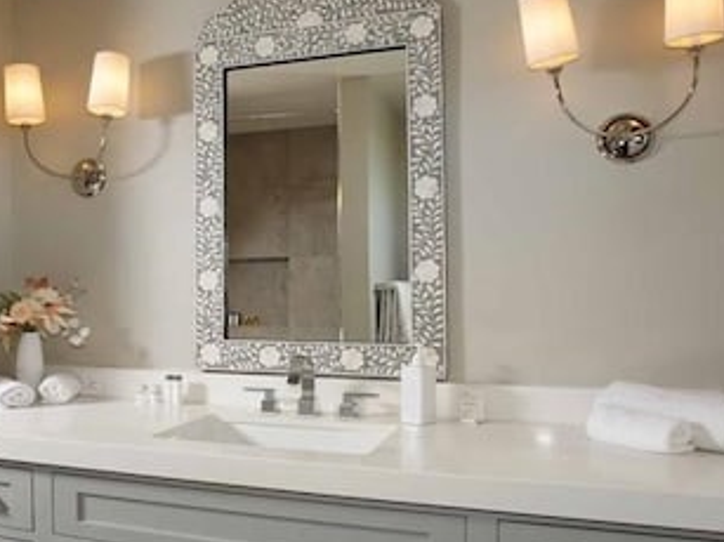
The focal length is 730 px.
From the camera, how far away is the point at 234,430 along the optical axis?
1901 mm

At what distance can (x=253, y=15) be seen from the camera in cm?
221

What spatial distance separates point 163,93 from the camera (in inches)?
90.2

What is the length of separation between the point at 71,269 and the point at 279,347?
0.78 metres

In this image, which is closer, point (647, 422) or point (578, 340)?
point (647, 422)

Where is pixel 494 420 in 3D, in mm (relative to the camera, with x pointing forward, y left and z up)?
(1960, -338, -400)

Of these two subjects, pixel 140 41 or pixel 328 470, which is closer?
pixel 328 470

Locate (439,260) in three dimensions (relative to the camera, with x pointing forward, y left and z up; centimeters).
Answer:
(203, -20, 2)

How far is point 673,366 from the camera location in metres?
1.91

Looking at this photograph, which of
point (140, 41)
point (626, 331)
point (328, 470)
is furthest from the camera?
point (140, 41)

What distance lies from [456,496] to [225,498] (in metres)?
0.48

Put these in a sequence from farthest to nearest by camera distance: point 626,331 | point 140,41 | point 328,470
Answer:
1. point 140,41
2. point 626,331
3. point 328,470

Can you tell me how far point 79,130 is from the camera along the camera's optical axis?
92.5 inches

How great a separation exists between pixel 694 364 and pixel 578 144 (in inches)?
24.1

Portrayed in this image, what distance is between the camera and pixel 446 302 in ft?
6.66

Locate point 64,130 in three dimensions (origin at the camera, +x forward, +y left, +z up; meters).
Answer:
(2.37, 0.99, 0.47)

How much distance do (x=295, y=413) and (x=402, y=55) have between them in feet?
3.36

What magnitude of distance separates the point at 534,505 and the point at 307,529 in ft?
1.44

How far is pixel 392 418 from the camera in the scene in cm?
196

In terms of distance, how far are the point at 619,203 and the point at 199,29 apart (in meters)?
1.31

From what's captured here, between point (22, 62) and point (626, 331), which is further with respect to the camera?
point (22, 62)

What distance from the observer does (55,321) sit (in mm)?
2100

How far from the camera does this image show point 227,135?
2.21 metres
